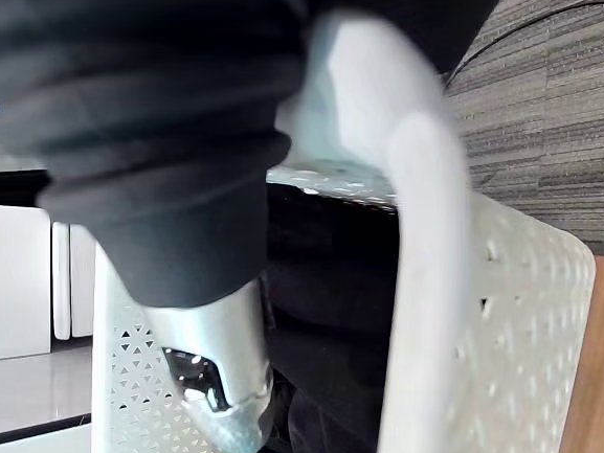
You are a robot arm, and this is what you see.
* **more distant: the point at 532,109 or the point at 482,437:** point at 532,109
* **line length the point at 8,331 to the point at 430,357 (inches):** 21.3
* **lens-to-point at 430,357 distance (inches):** 2.1
